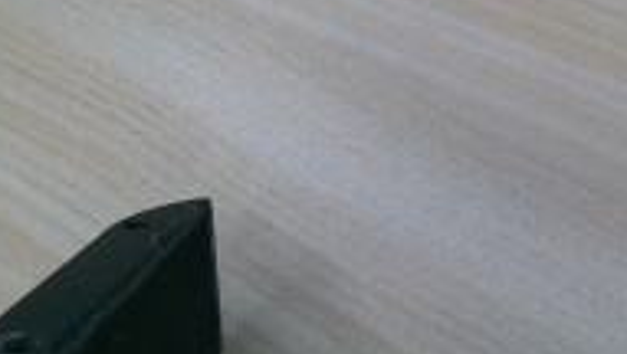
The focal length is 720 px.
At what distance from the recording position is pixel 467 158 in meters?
0.115

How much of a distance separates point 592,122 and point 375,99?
1.46 inches

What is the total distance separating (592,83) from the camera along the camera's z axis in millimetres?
118

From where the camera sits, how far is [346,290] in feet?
0.355

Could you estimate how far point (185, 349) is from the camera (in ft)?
0.254

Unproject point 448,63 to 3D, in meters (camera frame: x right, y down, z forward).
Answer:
(0.024, -0.020, 0.125)

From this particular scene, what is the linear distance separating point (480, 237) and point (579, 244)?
15 mm

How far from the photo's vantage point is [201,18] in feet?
0.454

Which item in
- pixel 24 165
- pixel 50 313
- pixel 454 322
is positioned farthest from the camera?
pixel 24 165

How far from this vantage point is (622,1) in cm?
12.5

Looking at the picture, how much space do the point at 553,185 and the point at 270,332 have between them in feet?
0.162

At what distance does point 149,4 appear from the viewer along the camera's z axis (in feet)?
0.465

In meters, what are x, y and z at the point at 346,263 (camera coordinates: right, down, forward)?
(0.005, 0.013, 0.110)

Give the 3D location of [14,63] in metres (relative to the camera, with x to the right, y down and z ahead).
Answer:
(-0.052, -0.020, 0.139)

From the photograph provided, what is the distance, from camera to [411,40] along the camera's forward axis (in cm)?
12.8

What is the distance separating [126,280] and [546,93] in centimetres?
8.0

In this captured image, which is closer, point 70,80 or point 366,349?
point 366,349

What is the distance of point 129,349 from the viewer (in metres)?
0.066

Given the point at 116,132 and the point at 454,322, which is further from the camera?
the point at 116,132

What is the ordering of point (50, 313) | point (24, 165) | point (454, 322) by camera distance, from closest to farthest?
point (50, 313) → point (454, 322) → point (24, 165)

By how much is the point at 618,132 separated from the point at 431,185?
0.033 meters
